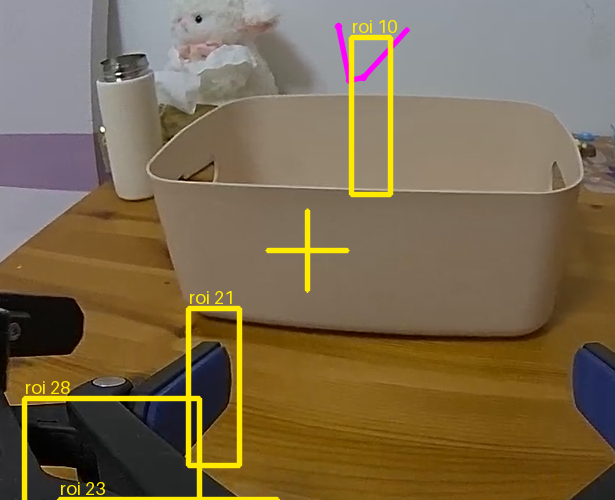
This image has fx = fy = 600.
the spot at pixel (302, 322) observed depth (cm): 41.4
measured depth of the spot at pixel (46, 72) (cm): 85.5
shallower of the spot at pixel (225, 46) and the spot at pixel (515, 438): spot at pixel (515, 438)
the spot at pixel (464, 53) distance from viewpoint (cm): 74.0
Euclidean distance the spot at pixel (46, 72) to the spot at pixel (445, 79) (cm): 61.4
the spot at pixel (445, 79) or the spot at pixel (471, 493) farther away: spot at pixel (445, 79)
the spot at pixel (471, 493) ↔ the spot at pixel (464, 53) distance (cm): 61.0
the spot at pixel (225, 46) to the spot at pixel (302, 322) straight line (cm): 45.2
